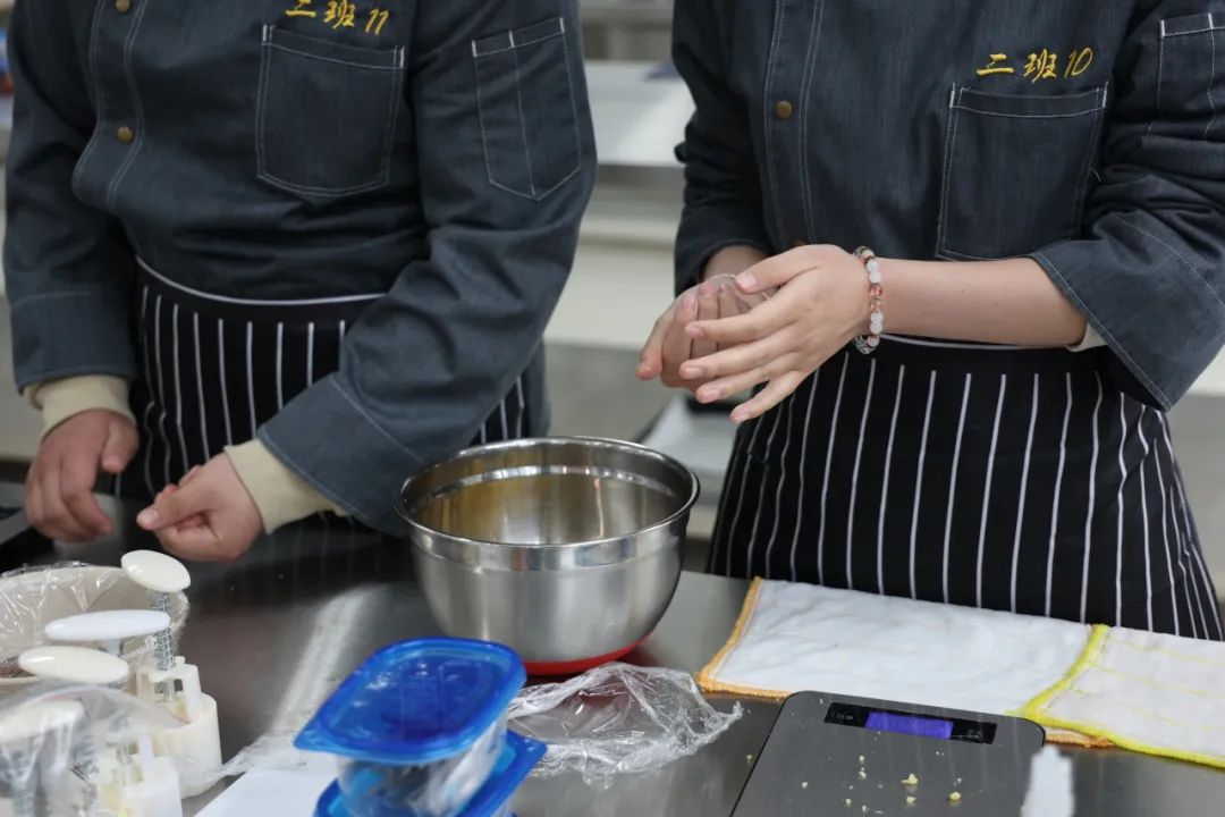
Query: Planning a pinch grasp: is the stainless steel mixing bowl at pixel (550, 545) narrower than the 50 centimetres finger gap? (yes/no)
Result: yes
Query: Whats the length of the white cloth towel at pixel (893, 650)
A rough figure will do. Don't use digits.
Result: twenty-eight centimetres
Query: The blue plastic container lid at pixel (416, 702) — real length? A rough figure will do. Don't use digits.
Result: fifteen centimetres
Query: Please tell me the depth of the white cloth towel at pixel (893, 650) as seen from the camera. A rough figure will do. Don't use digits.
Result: one hundred seventy centimetres
